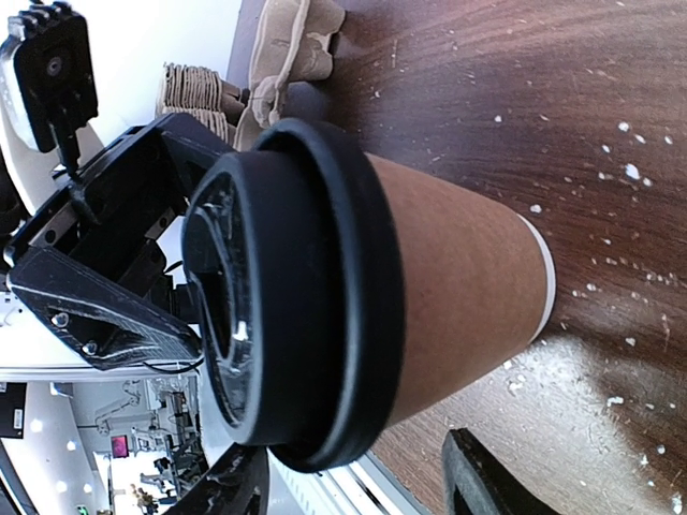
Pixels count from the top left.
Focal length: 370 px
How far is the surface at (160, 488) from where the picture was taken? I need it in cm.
Somewhere near 291.9 cm.
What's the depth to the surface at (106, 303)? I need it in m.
Its depth is about 0.102 m.
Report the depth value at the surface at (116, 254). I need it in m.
Looks like 0.160 m.
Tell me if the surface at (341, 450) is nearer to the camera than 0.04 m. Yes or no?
no
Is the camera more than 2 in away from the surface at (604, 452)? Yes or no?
yes
